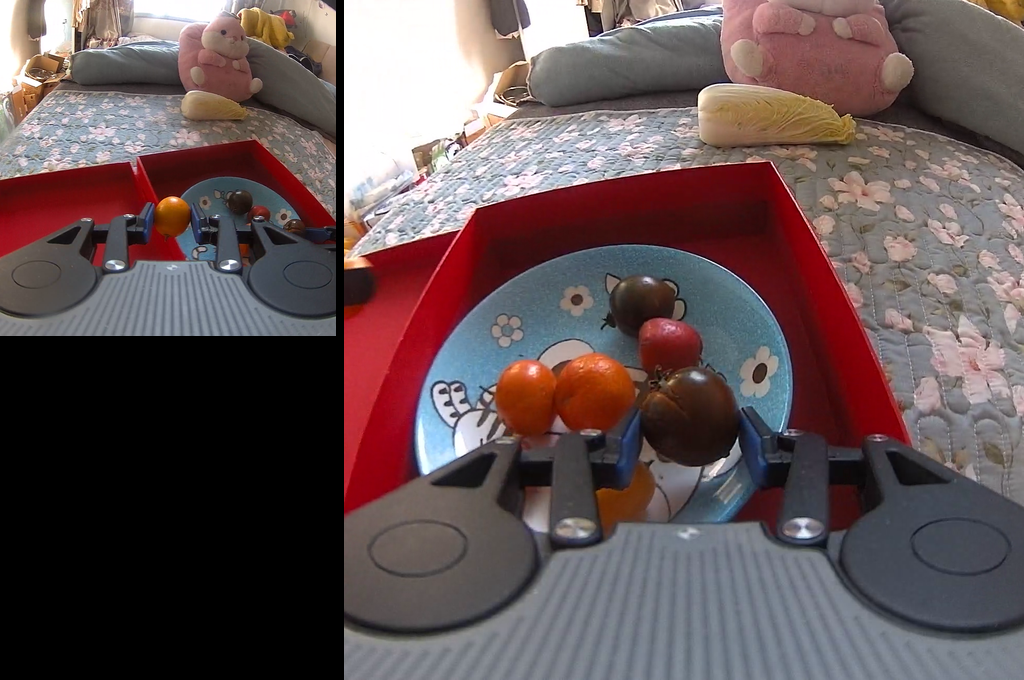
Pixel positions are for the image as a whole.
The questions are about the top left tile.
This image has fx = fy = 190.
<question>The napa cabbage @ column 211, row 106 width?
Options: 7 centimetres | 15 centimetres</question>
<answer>7 centimetres</answer>
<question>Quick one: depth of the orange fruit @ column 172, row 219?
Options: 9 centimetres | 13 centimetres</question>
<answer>13 centimetres</answer>
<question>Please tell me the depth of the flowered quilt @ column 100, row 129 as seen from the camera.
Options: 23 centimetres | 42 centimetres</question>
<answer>42 centimetres</answer>
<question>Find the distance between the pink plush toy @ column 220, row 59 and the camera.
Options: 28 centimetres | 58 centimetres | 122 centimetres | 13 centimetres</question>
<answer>58 centimetres</answer>
